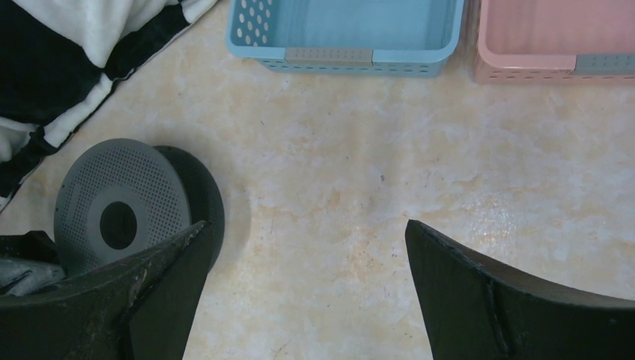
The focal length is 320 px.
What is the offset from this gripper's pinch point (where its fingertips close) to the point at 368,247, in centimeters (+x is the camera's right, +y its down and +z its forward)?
(5.9, 4.9, 20.0)

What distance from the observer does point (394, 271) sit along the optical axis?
0.341 metres

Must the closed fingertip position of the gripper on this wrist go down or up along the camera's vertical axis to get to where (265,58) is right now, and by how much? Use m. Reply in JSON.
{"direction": "up", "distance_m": 0.135}

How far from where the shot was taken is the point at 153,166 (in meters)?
0.348

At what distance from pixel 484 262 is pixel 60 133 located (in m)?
0.572

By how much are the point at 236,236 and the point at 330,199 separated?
128 millimetres

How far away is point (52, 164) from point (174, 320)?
53.0 cm

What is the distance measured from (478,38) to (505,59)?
0.085 feet

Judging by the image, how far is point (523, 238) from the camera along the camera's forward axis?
0.307 m

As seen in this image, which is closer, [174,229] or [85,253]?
[174,229]

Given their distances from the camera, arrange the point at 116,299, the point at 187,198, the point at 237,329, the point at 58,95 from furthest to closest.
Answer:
1. the point at 58,95
2. the point at 237,329
3. the point at 187,198
4. the point at 116,299

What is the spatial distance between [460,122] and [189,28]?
35.6cm

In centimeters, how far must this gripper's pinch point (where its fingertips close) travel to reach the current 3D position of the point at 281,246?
23.9

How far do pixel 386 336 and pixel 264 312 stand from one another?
141 mm

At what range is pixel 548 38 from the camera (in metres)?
0.302

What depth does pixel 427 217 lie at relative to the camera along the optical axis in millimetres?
333

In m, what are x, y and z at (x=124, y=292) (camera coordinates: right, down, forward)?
(-0.047, 0.027, 0.079)

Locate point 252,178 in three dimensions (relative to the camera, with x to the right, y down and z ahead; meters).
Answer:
(-0.078, -0.005, 0.392)

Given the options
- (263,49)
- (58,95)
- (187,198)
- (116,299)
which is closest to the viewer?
(116,299)

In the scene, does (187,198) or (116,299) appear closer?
(116,299)

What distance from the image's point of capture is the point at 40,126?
1.549 feet

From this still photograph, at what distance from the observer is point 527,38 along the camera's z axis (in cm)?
30.7

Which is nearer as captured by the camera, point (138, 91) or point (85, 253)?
point (85, 253)

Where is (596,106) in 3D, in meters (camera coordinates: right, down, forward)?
(0.256, -0.069, 0.294)

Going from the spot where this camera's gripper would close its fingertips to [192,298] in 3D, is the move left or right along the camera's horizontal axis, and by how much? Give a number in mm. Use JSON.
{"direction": "left", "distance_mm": 43}

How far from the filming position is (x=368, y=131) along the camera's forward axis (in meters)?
0.353

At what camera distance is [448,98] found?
0.330 meters
